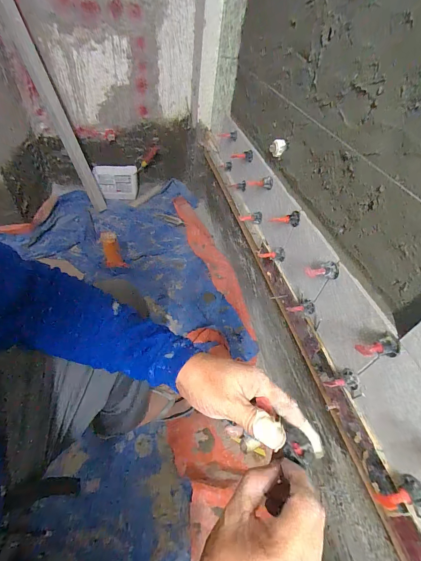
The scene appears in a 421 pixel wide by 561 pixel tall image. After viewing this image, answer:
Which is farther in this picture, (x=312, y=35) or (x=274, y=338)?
(x=274, y=338)

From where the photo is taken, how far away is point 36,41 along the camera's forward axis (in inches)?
41.09

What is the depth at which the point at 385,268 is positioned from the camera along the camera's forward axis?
403 millimetres

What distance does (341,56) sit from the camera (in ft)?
1.45

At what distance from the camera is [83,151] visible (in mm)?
1350

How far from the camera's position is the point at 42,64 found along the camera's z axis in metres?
1.09

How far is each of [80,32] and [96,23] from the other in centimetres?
7.6

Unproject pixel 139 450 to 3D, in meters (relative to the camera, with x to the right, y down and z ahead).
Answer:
(-0.182, 0.436, 0.716)

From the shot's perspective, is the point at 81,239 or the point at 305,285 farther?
the point at 81,239

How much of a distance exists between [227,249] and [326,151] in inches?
27.39

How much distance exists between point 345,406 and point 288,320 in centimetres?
21.2

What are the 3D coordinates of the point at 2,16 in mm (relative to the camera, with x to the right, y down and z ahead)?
(-769, -980, 988)

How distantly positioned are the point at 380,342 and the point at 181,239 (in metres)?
1.02

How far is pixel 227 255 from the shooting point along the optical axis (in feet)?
3.79

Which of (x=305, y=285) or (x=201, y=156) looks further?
(x=201, y=156)

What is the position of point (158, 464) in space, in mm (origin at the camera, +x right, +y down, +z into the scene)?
(-132, 463, 703)

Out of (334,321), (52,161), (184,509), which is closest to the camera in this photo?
(334,321)

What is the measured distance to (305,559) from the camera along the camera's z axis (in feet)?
0.66

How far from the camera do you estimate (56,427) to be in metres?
0.42

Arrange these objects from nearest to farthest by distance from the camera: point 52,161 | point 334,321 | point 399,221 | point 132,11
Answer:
point 399,221 < point 334,321 < point 132,11 < point 52,161

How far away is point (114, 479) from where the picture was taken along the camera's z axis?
2.224 ft

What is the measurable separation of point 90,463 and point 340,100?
0.93 meters

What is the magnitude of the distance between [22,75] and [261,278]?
127.3 cm
